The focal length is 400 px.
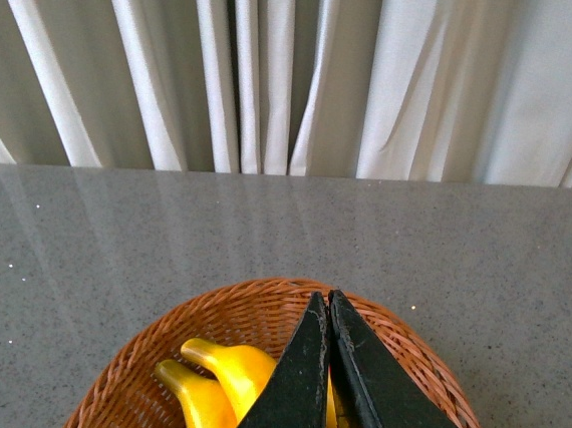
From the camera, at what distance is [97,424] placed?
0.803 ft

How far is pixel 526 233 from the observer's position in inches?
18.93

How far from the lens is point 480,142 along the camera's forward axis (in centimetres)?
55.9

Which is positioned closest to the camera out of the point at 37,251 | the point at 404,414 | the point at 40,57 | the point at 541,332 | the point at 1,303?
the point at 404,414

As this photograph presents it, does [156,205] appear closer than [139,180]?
Yes

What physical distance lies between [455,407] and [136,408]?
206mm

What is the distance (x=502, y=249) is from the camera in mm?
457

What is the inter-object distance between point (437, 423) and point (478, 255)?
17.17 inches

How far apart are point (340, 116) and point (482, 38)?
19.2cm

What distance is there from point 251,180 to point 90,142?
24.7cm

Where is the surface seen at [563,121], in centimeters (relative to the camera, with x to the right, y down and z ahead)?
(35.1, -11.7, 49.3)

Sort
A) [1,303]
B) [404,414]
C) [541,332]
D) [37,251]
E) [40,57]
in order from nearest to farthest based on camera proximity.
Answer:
1. [404,414]
2. [541,332]
3. [1,303]
4. [37,251]
5. [40,57]

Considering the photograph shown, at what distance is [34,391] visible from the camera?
32.2cm

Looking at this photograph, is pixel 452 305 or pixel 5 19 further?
pixel 5 19

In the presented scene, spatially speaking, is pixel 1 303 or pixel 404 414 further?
pixel 1 303

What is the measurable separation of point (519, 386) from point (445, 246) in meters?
0.178

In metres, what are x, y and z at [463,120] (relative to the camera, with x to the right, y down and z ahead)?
(0.237, -0.125, 0.527)

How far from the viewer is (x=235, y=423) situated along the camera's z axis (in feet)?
0.802

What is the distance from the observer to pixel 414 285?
0.411 metres

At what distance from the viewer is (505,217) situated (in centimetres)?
50.9

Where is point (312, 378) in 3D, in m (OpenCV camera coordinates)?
(0.005, 0.028, 0.069)

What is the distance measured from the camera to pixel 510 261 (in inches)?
17.35

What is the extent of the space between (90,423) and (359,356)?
23.2 cm
